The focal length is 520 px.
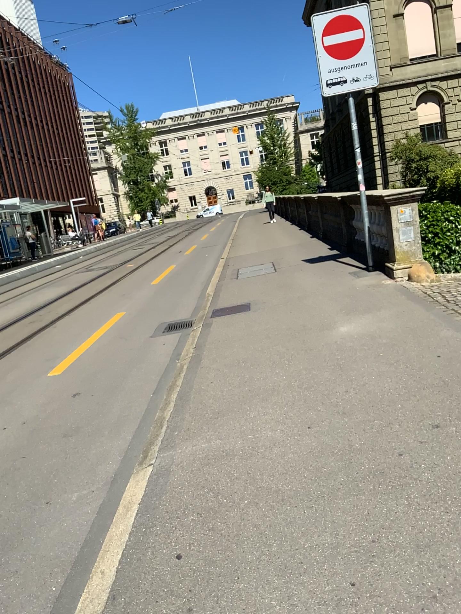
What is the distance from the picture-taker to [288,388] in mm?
3602

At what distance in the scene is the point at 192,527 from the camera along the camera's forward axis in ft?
7.59

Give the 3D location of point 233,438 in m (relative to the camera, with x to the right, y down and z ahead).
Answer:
(0.01, 0.80, 3.07)

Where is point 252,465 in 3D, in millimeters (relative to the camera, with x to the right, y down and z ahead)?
(110, 852, 2738)

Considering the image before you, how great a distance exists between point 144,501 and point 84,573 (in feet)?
1.45

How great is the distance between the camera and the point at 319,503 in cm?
230

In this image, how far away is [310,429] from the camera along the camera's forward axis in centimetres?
299

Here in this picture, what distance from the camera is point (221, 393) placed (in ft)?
12.3

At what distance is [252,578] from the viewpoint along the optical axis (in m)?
1.94

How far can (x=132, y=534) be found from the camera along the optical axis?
236 cm

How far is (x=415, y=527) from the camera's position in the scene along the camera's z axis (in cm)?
202

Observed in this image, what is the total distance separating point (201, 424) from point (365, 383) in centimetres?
112

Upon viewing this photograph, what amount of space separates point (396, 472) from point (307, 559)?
669 millimetres

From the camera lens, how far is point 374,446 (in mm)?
2660

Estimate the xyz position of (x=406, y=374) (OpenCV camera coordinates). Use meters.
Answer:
(1.18, 0.47, 3.48)
